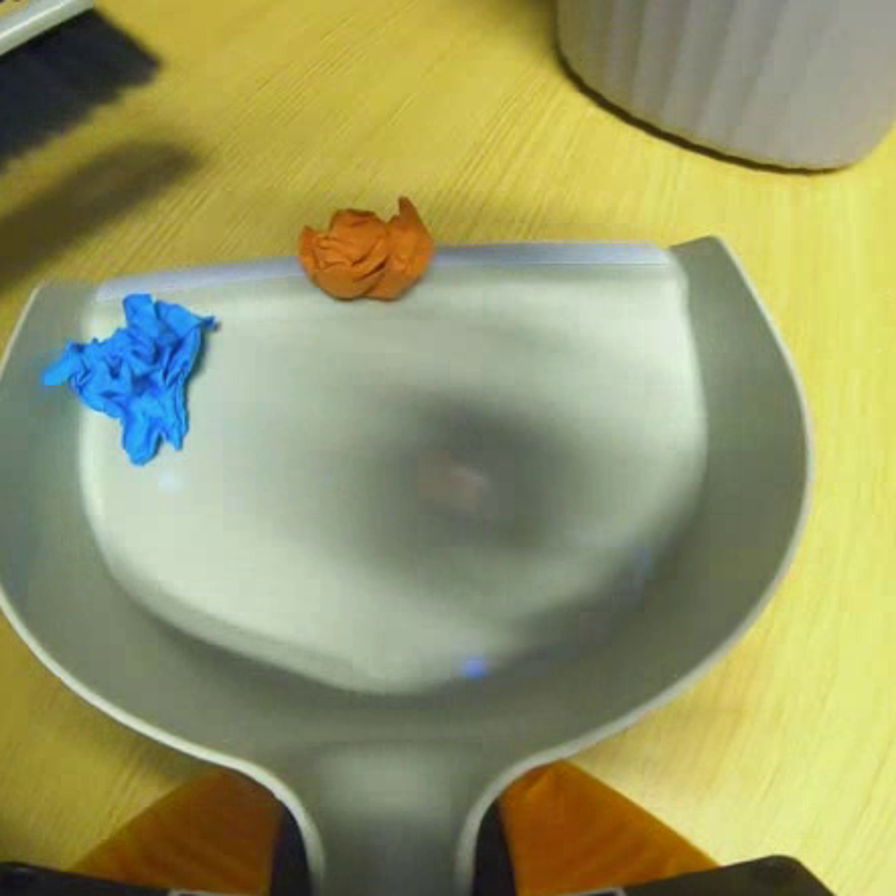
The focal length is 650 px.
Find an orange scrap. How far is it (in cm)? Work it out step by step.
Pixel: (363, 252)
Opposite edges: (303, 267), (434, 241)
Apparent size = sqrt((434 - 303)^2 + (267 - 241)^2) = 134 px
Physical size: about 3.6 cm
Depth = focal length * physical size / apparent size = 650 * 3.6 / 134 = 17.5 cm
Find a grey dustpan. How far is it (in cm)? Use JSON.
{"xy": [406, 515], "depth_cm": 15.4}
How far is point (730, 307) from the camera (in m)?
0.14
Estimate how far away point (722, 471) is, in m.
0.14
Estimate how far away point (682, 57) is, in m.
0.19
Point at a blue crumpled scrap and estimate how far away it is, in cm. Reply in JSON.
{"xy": [134, 367], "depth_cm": 16.3}
